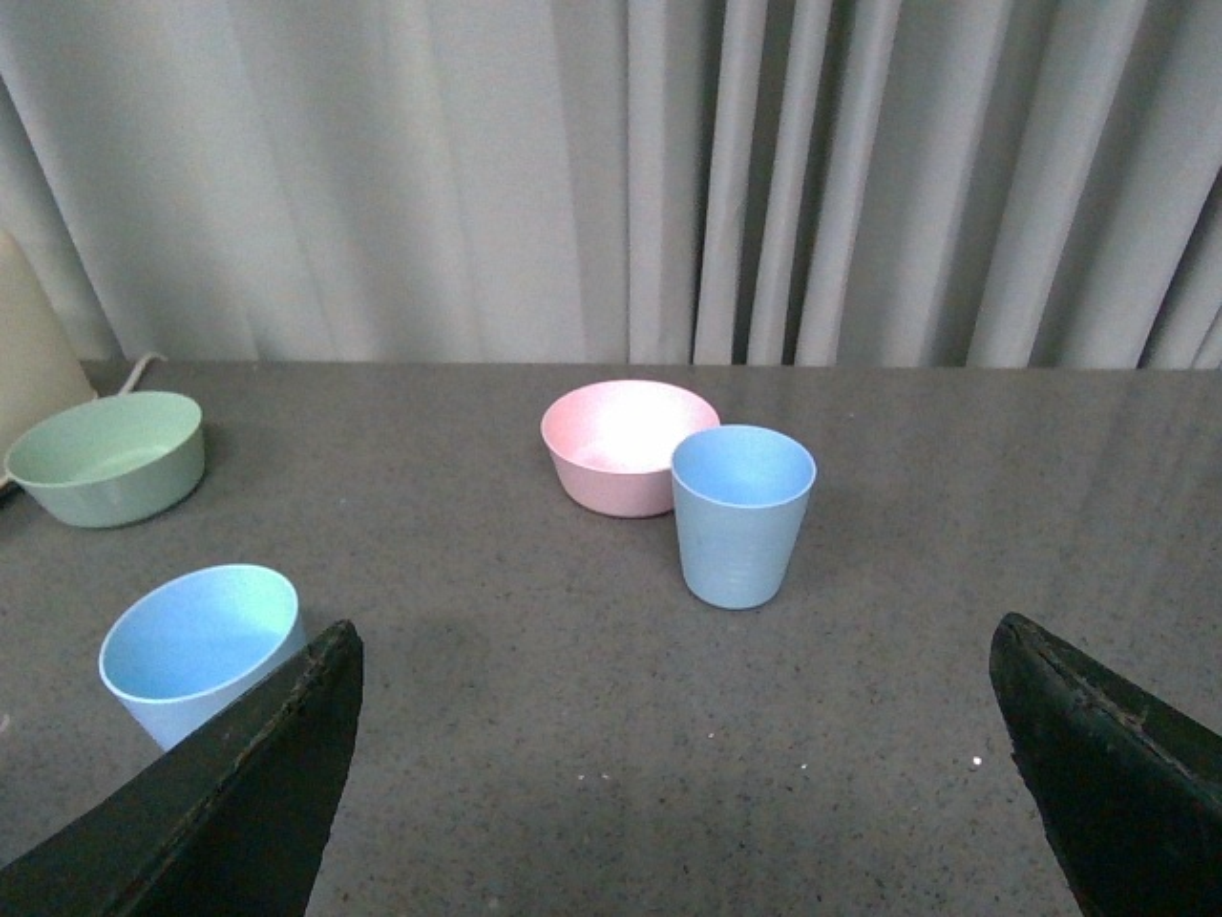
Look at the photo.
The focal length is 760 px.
To get the mint green bowl seen at 83,486 over to the pink bowl seen at 613,434, would it have to go right or left in the image?
right

Is the cup more than 0.16 meters wide from edge to edge?
No

To reach the mint green bowl seen at 83,486, which way would the cup need to slide across the image, right or left?
left

